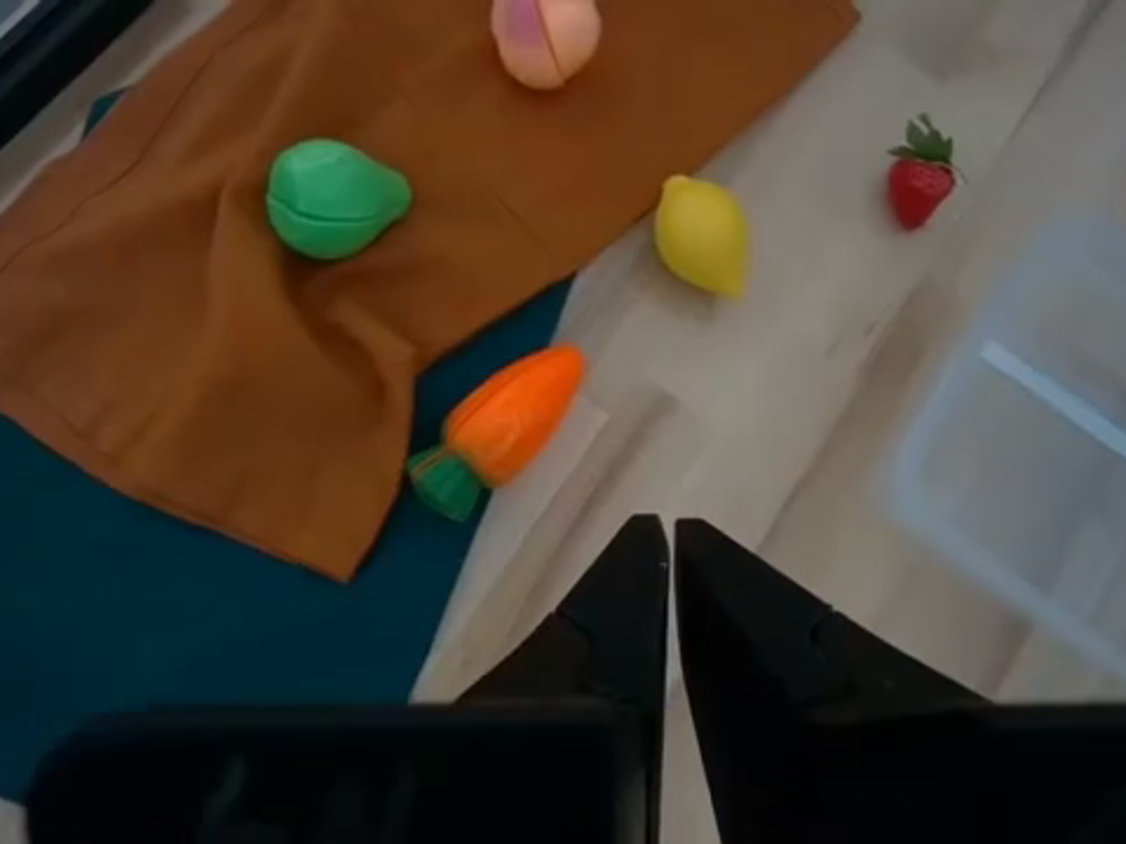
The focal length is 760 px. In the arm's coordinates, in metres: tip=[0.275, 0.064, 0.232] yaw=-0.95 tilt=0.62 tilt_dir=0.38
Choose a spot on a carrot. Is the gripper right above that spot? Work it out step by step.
Carrot: pixel (500, 427)
Spot straight below the gripper: (539, 605)
Offset right in the image ≈ -0.020 m
Offset up in the image ≈ 0.071 m
Image right, in the arm's axes = (cos(yaw), sin(yaw)) = (cos(-0.95), sin(-0.95)) = (0.582, -0.813)
Image up, in the arm's axes = (-sin(yaw), cos(yaw)) = (0.813, 0.582)
Move = offset right · image right + offset up · image up = -0.020 · (0.582, -0.813) + 0.071 · (0.813, 0.582) = (0.046, 0.058) m
New position = tip + move = (0.275, 0.064) + (0.046, 0.058) = (0.321, 0.122) m
Length of the move = √(0.046² + 0.058²) = 0.074 m
Lined up (within 0.02 m)? 0.074 ≥ 0.02, so no
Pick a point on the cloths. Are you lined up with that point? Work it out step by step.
Cloths: pixel (202, 378)
Spot straight below the gripper: (539, 605)
Offset right in the image ≈ -0.144 m
Offset up in the image ≈ 0.092 m
Image right, in the arm's axes = (cos(yaw), sin(yaw)) = (cos(-0.95), sin(-0.95)) = (0.582, -0.813)
Image up, in the arm's axes = (-sin(yaw), cos(yaw)) = (0.813, 0.582)
Move = offset right · image right + offset up · image up = -0.144 · (0.582, -0.813) + 0.092 · (0.813, 0.582) = (-0.009, 0.171) m
New position = tip + move = (0.275, 0.064) + (-0.009, 0.171) = (0.266, 0.235) m
Length of the move = √((-0.009)² + 0.171²) = 0.171 m
Lined up (within 0.02 m)? 0.171 ≥ 0.02, so no
